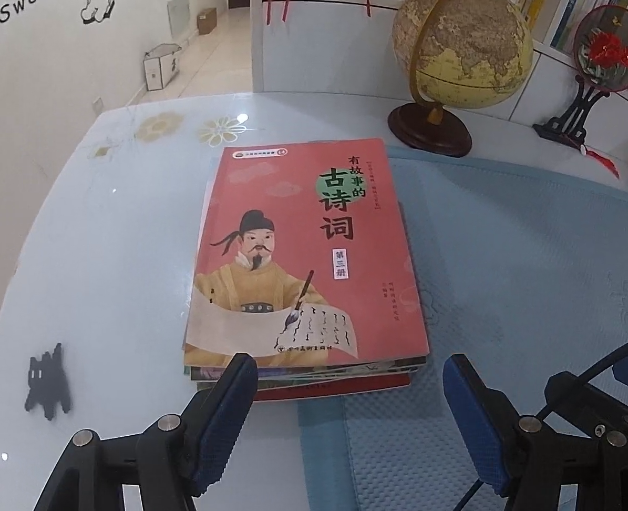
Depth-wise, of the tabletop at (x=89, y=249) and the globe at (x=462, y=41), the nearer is the globe.
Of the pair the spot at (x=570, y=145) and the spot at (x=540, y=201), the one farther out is the spot at (x=570, y=145).
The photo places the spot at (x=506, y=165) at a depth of 0.400 meters.
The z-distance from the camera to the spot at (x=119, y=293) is 0.268 meters.
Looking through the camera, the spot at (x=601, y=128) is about 0.460 meters away.
